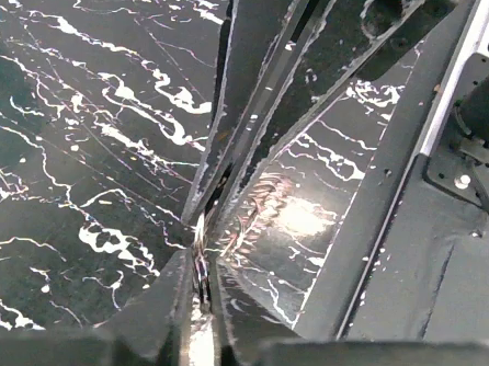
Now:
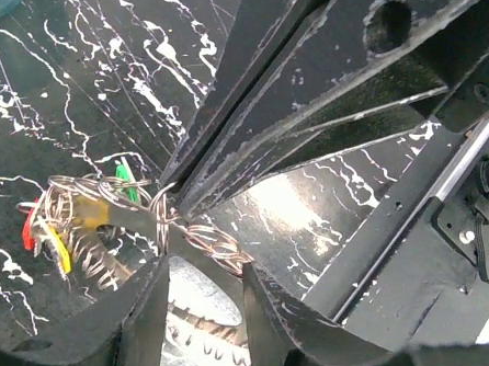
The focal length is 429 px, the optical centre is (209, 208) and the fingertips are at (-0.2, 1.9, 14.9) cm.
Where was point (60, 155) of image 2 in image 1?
[48, 208]
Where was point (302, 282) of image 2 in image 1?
[308, 267]
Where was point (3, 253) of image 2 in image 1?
[13, 311]
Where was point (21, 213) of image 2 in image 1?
[22, 270]
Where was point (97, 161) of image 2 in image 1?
[82, 206]
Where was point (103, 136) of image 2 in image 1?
[83, 182]
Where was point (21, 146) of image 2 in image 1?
[10, 210]
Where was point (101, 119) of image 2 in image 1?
[78, 168]
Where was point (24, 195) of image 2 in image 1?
[22, 253]
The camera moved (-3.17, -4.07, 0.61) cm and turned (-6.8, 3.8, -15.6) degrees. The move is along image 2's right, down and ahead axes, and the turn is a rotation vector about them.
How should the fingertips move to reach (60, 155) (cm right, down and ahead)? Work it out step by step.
Same point in image 1: (48, 208)
Lens distortion: small
Without the rotation = (48, 208) rotated by (6.8, -3.8, 15.6) degrees = (26, 108)
Disparity in y = 108 − 155 = -47 px
Pixels from centre = 108 − 208 = -100 px
Depth = (focal length × move down − pixels from centre × move ahead) / disparity = (429 × (-4.07) − (-100) × 0.61) / (-47) = (-1746.03 − (-61)) / (-47) = -1685.03 / (-47) = 35.9 cm
Right of the camera = (x − centre x) × depth / focal length = (60 − 209) × 35.9 / 429 = -12.5 cm
Down from the camera = (y − centre y) × depth / focal length = (155 − 208) × 35.9 / 429 = -4.4 cm
Offset = (right, down, depth) − fingertips = (-12.5, -4.4, 35.9) − (-0.2, 1.9, 14.9) = (-12.3, -6.3, 21.0) cm
Between the fingers? no
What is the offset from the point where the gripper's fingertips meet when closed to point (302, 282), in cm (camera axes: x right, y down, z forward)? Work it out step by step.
Same point in image 1: (308, 267)
Lens distortion: small
Without the rotation = (308, 267) rotated by (6.8, -3.8, 15.6) degrees = (266, 236)
Disparity in y = 236 − 282 = -46 px
Pixels from centre = 236 − 208 = 28 px
Depth = (focal length × move down − pixels from centre × move ahead) / disparity = (429 × (-4.07) − 28 × 0.61) / (-46) = (-1746.03 − 17.08) / (-46) = -1763.11 / (-46) = 38.3 cm
Right of the camera = (x − centre x) × depth / focal length = (302 − 209) × 38.3 / 429 = 8.3 cm
Down from the camera = (y − centre y) × depth / focal length = (282 − 208) × 38.3 / 429 = 6.6 cm
Offset = (right, down, depth) − fingertips = (8.3, 6.6, 38.3) − (-0.2, 1.9, 14.9) = (8.5, 4.7, 23.4) cm
Between the fingers? no
